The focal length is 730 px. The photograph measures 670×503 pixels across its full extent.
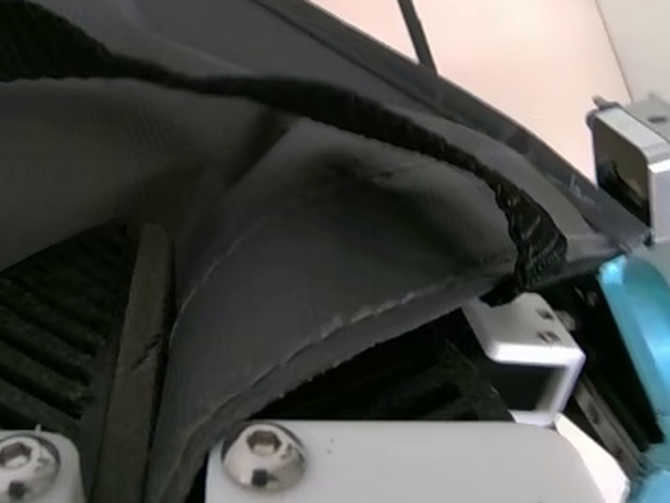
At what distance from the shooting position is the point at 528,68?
681mm

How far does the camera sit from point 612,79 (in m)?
0.773

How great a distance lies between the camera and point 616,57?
0.789 m

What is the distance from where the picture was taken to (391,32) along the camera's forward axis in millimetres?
570

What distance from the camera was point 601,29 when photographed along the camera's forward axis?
0.782 metres

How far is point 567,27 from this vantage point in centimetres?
74.0

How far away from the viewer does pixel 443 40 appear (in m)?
0.609

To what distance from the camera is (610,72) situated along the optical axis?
2.539ft
